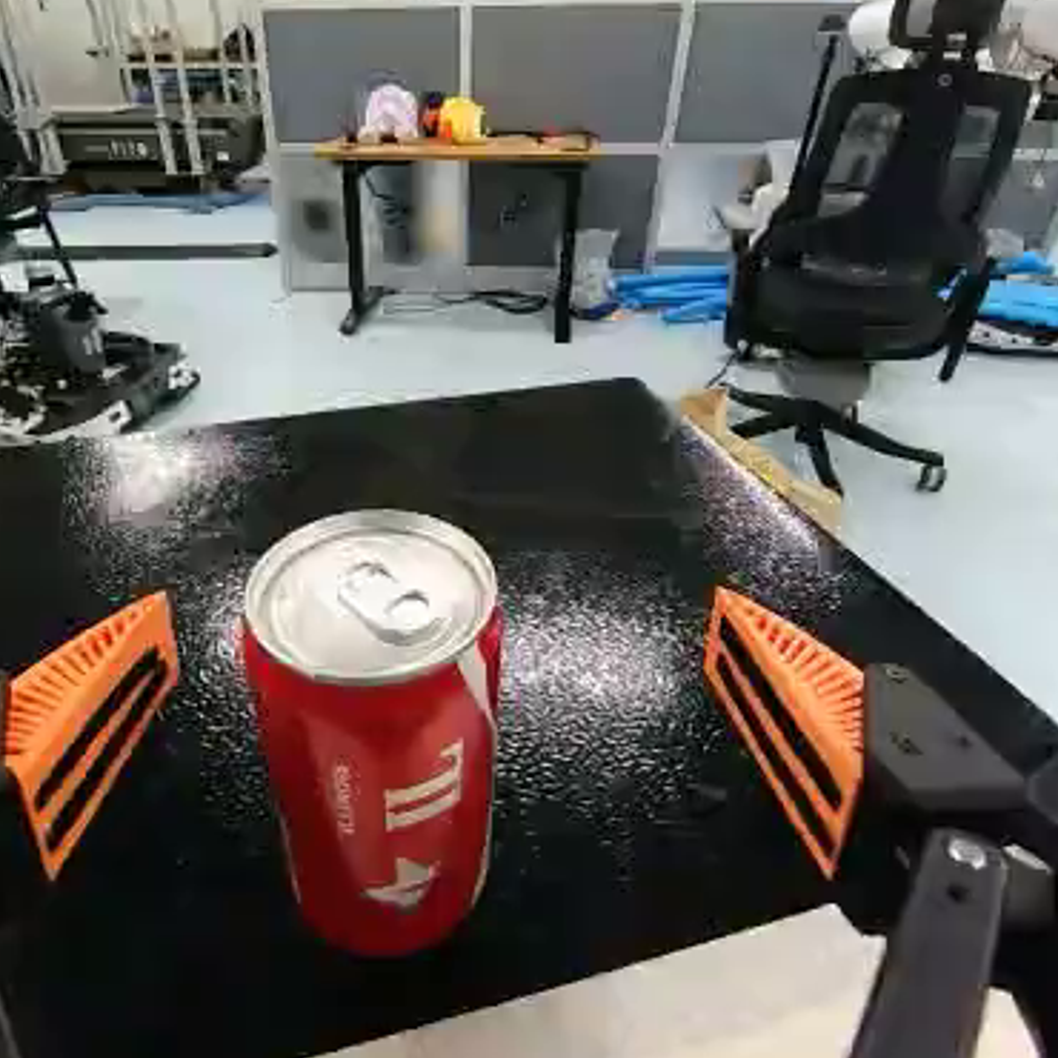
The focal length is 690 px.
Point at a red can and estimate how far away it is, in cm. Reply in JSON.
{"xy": [378, 736], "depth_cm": 13.4}
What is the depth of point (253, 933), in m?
0.183
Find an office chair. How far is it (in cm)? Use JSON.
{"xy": [879, 210], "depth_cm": 153.1}
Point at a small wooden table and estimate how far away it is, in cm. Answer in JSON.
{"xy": [461, 150], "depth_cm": 235.6}
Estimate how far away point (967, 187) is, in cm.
150.5
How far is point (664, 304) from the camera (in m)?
3.021
